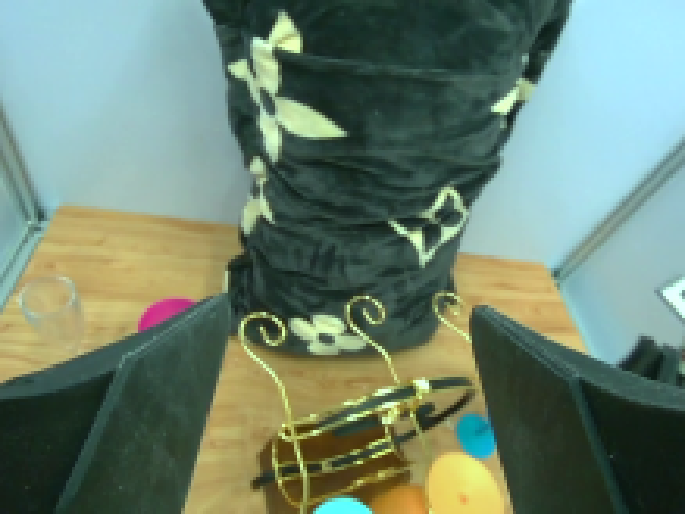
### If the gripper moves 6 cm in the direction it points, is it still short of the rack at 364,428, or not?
Yes

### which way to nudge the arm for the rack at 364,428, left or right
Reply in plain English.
From the hand's current position, the rack at 364,428 is to the right.

